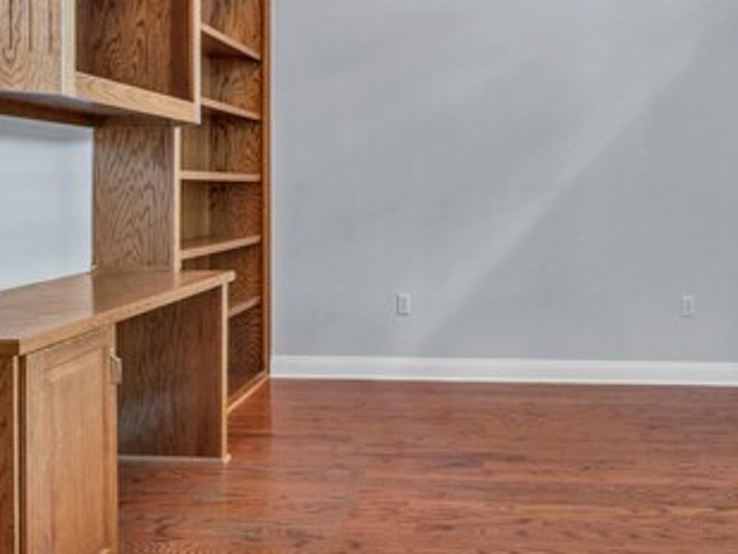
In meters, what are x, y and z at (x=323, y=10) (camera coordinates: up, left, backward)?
(1.43, 0.23, -4.19)

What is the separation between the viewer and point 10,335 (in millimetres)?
1877

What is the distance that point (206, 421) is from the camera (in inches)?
125

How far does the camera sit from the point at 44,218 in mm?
2885

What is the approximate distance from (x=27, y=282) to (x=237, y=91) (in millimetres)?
1745

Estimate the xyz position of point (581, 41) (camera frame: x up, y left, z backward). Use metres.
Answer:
(1.23, -1.12, -3.94)

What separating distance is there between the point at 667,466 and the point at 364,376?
1.83 metres

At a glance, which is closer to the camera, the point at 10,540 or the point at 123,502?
the point at 10,540

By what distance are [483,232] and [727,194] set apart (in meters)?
1.29

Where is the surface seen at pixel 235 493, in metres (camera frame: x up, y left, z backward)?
(-0.72, 0.43, -2.85)

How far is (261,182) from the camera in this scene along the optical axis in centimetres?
424

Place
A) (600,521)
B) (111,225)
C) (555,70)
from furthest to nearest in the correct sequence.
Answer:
1. (555,70)
2. (111,225)
3. (600,521)

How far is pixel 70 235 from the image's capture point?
3042 mm

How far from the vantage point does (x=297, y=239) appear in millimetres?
4348

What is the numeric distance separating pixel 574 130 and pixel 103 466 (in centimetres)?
278

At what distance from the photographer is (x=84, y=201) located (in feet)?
10.2

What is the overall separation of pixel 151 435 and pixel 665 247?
2581 mm

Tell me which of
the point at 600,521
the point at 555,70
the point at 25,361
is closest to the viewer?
the point at 25,361

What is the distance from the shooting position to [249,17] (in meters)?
4.14

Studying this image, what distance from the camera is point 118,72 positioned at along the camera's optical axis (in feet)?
9.57

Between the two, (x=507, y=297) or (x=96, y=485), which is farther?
(x=507, y=297)

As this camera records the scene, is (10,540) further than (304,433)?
No

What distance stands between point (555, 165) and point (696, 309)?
1.05 meters
